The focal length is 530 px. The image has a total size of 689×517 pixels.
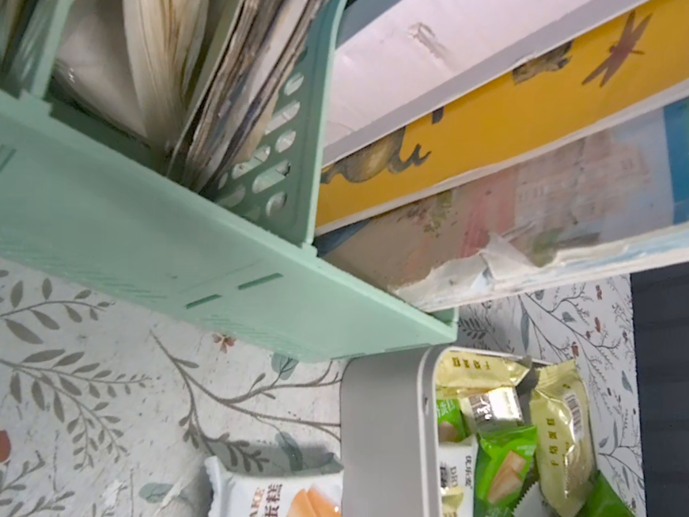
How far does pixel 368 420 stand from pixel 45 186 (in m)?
0.186

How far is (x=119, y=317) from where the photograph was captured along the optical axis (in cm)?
20.7

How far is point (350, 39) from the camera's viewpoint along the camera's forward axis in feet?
0.646

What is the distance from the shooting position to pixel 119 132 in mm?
218

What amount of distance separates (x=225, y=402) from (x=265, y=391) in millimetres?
23

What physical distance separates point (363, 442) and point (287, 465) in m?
0.040

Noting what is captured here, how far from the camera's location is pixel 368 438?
26.7cm

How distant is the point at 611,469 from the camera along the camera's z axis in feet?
1.711

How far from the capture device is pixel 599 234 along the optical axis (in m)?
0.153

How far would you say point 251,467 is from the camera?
23.6 cm

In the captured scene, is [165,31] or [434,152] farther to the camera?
[434,152]

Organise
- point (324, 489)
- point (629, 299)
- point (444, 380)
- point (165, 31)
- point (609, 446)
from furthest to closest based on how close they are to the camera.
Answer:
point (629, 299) > point (609, 446) > point (444, 380) > point (324, 489) > point (165, 31)

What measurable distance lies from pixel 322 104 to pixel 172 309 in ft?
0.319

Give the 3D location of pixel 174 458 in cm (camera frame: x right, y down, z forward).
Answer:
(-6.8, 7.5, 21.0)

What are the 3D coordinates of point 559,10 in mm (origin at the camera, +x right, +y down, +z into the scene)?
(71, -77, 179)

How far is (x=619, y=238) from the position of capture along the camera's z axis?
0.149 metres

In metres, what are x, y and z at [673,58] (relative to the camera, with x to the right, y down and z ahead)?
(0.096, -0.054, 0.159)

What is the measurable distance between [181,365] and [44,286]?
0.200 feet

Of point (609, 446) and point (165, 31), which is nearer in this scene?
point (165, 31)

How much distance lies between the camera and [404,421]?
0.832 feet

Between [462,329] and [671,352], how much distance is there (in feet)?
1.455

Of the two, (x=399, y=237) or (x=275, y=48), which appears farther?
(x=399, y=237)

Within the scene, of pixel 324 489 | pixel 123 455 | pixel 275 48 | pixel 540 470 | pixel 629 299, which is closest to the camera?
pixel 275 48
